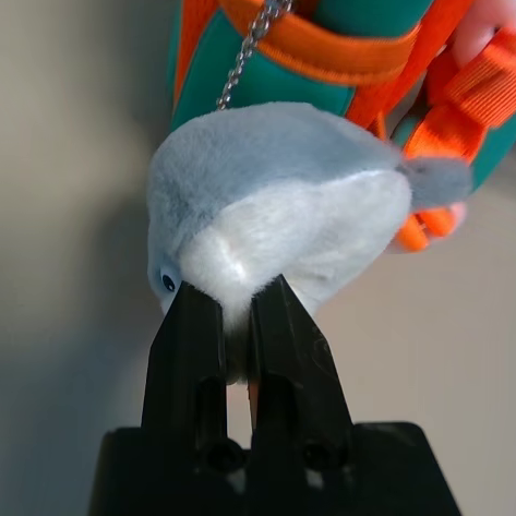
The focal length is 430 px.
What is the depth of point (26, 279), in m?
0.171
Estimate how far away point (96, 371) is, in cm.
16.9
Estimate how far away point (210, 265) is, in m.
0.095
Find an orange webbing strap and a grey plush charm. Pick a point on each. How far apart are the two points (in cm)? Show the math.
Orange webbing strap: at (474, 100), depth ≈ 15.4 cm
Grey plush charm: at (267, 191), depth ≈ 9.3 cm
Difference in the image plane ≈ 9.3 cm
Depth difference = 15.4 - 9.3 = 6.1 cm
Straight-line distance = sqrt(difference in the image plane^2 + depth difference^2) = sqrt(9.3^2 + 6.1^2) = 11.1 cm
